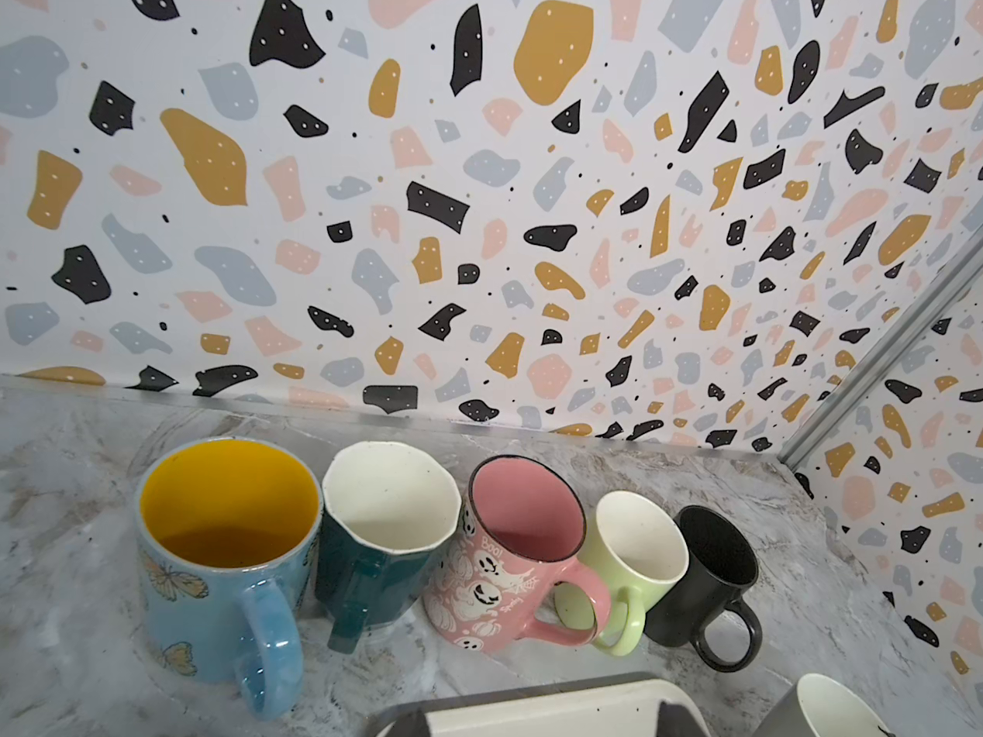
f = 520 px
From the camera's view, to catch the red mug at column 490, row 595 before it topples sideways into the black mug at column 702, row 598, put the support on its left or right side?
right
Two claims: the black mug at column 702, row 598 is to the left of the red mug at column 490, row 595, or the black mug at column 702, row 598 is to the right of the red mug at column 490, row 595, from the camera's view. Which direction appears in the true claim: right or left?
right
